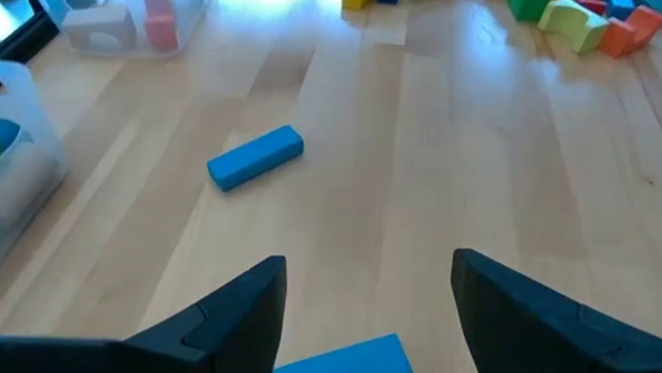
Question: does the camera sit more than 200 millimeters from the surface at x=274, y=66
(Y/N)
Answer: Y

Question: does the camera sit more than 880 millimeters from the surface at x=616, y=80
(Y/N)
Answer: N

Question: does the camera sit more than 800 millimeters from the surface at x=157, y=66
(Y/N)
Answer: N

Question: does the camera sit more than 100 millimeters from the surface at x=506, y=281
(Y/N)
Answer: N

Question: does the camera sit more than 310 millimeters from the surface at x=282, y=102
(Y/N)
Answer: Y

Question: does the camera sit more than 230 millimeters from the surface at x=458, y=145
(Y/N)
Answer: Y

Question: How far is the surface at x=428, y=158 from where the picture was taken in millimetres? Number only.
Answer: 351

